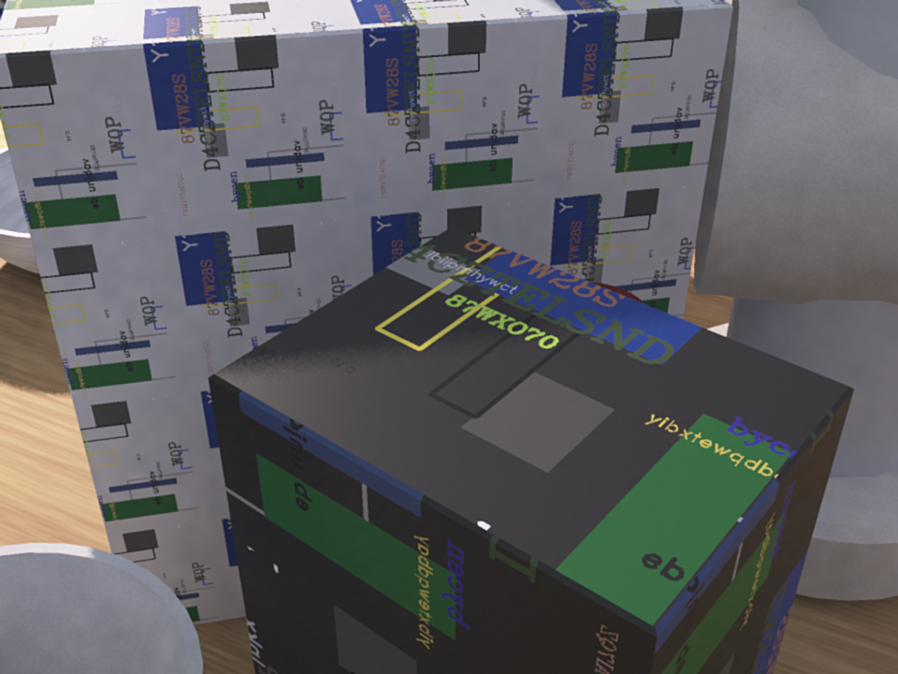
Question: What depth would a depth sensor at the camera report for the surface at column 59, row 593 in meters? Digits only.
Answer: 0.25

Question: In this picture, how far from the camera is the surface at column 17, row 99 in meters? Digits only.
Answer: 0.24

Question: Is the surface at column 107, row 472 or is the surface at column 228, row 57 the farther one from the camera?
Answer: surface at column 107, row 472

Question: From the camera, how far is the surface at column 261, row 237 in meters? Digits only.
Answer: 0.28

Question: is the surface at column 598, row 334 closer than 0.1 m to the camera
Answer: No.

